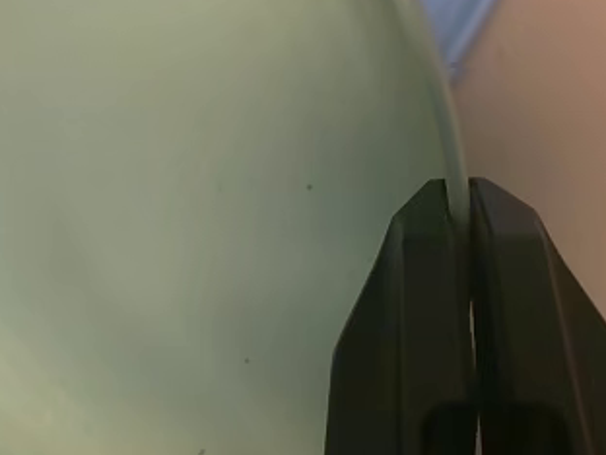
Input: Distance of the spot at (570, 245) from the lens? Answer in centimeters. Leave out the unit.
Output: 17.6
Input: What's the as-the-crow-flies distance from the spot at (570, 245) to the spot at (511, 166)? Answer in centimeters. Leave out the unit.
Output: 2.4
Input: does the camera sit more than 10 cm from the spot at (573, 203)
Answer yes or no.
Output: Yes
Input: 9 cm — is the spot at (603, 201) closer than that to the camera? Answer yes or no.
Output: No
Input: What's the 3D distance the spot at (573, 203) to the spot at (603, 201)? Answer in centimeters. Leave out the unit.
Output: 0.7
